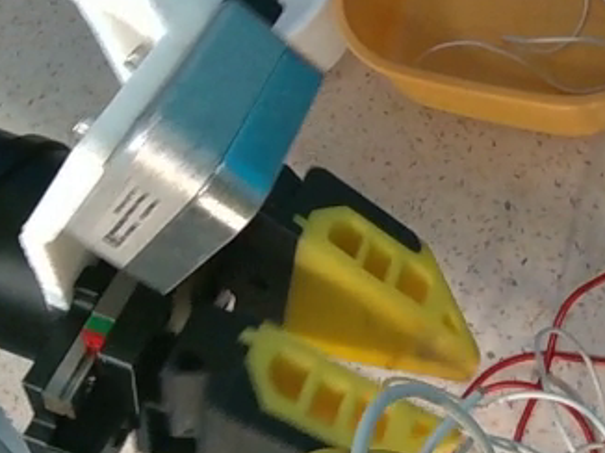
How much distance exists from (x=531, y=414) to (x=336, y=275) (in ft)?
0.598

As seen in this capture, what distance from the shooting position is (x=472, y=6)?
0.388 metres

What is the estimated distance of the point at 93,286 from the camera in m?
0.168

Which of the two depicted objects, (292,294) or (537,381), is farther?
(537,381)

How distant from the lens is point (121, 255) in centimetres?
14.7

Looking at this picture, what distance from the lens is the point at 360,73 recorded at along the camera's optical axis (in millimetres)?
405

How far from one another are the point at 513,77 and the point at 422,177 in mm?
70

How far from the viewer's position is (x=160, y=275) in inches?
5.92

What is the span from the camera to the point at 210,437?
0.163 metres

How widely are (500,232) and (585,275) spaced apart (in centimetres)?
4.5

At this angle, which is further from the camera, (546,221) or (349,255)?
(546,221)

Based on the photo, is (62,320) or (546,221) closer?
(62,320)

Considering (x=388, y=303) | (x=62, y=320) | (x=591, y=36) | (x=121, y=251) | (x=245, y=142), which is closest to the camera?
(x=245, y=142)

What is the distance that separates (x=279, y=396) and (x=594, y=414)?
8.19 inches

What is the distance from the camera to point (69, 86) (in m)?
0.474

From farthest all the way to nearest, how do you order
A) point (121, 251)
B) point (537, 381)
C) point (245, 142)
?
point (537, 381) > point (121, 251) > point (245, 142)

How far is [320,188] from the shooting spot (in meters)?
0.200

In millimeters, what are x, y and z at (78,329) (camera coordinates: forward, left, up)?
(166, 50, -23)

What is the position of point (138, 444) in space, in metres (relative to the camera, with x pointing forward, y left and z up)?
(0.194, 0.043, -0.057)

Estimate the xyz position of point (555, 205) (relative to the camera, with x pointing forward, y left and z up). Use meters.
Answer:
(0.349, -0.124, 0.010)

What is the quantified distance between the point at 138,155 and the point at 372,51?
0.226 metres

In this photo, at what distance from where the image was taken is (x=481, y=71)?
37.6 centimetres
